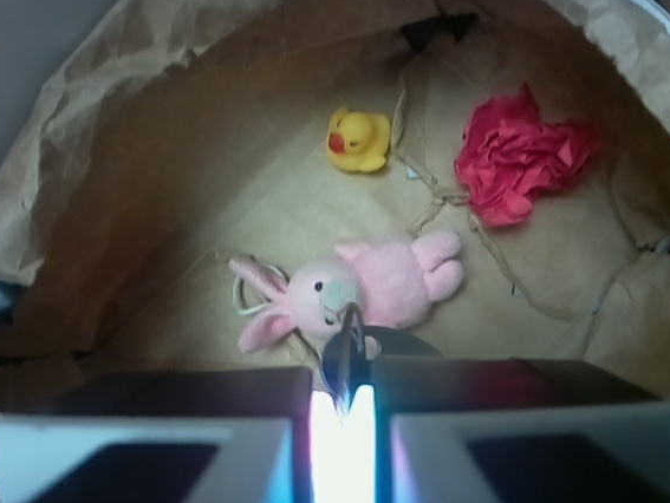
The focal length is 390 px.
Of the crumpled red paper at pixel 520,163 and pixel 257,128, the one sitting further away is pixel 257,128.
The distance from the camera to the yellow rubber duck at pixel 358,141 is 18.1 cm.
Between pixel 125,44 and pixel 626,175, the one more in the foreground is pixel 125,44.
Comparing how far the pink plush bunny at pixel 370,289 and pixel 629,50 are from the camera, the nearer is pixel 629,50.
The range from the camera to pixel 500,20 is 15.4 cm.
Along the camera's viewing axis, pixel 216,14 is 11.7 cm out.
